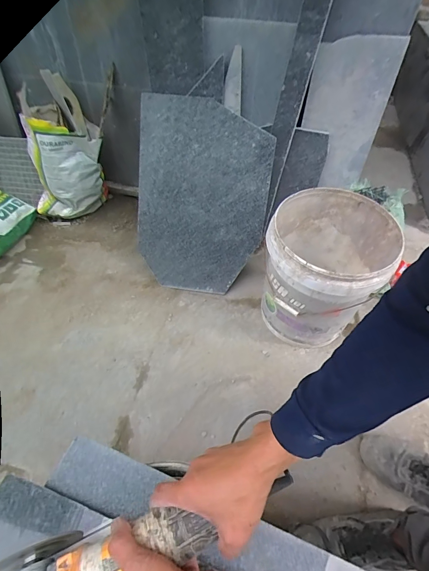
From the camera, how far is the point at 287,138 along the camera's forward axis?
1.04 metres

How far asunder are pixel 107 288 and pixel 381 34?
1.12m

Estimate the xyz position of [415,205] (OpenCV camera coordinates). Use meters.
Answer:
(0.930, -0.372, 1.494)

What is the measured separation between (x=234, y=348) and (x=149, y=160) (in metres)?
0.65

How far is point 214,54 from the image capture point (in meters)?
0.98

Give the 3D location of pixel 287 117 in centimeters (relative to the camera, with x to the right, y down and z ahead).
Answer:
(22.7, -52.3, 100.1)

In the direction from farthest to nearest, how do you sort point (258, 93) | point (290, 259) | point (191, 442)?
1. point (258, 93)
2. point (191, 442)
3. point (290, 259)

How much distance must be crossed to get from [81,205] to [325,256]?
97.9 centimetres

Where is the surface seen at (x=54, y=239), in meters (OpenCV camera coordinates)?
(-0.644, -0.185, 1.297)

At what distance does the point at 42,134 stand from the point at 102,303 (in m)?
0.61

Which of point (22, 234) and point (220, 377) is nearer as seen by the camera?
point (220, 377)

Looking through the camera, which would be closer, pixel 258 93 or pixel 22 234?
pixel 258 93

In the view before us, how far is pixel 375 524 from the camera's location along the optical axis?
0.63 m

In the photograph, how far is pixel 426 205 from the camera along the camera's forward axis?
4.747ft

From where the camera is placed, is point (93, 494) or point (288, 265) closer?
point (93, 494)

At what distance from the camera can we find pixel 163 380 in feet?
3.04

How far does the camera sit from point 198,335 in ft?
3.37

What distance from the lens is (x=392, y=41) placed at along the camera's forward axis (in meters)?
0.88

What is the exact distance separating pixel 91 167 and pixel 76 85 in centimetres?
28.1

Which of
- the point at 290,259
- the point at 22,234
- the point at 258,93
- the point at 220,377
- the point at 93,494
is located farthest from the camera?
the point at 22,234

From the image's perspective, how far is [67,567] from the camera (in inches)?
13.32

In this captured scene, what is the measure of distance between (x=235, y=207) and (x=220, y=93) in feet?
1.25

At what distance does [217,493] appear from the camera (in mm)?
340
